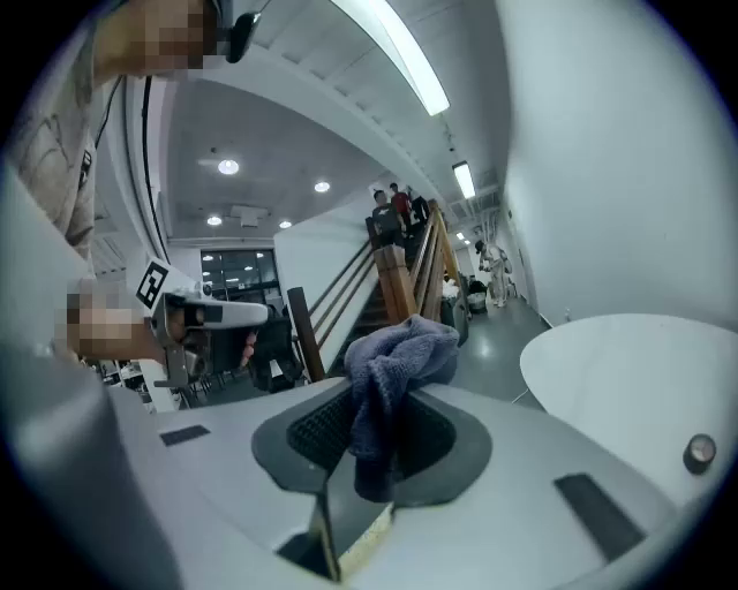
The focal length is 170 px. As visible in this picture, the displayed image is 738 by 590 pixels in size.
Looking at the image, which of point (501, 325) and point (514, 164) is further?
point (501, 325)

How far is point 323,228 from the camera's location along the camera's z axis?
106.22 inches

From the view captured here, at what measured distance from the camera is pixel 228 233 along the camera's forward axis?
6071mm

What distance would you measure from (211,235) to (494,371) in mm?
9537

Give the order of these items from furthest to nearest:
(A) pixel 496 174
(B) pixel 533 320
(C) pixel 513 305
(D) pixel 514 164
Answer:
1. (C) pixel 513 305
2. (A) pixel 496 174
3. (B) pixel 533 320
4. (D) pixel 514 164

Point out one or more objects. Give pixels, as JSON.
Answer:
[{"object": "cloth", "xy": [392, 358]}]

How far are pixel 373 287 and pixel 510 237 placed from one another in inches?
125.06

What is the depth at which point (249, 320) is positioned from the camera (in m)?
0.19

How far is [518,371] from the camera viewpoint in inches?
48.67

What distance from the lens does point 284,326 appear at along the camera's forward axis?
1532 millimetres

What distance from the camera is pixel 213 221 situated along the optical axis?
5.00 meters

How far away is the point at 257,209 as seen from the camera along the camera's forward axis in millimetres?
5676

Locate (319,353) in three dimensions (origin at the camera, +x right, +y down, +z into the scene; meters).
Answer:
(-0.663, 0.755, 2.146)

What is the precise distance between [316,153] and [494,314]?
6.06m

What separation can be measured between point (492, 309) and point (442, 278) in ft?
6.52

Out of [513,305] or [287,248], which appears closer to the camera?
[287,248]

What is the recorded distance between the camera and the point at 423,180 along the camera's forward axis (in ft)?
7.36

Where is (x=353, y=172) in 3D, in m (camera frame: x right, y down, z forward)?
(-0.614, -4.117, 5.200)
